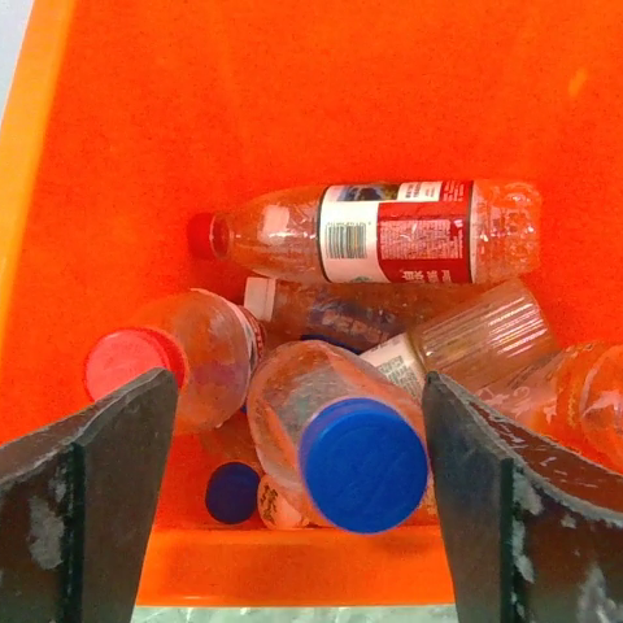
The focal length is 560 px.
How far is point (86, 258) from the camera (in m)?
0.228
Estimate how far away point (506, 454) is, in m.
0.088
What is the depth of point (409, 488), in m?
0.130
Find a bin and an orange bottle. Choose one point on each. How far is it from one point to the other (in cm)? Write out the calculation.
Bin: pixel (191, 104), depth ≈ 33.2 cm
Orange bottle: pixel (425, 232), depth ≈ 32.0 cm
Difference in the image plane ≈ 15.7 cm
Depth difference = 33.2 - 32.0 = 1.2 cm
Total distance = sqrt(difference in the image plane^2 + depth difference^2) = sqrt(15.7^2 + 1.2^2) = 15.7 cm
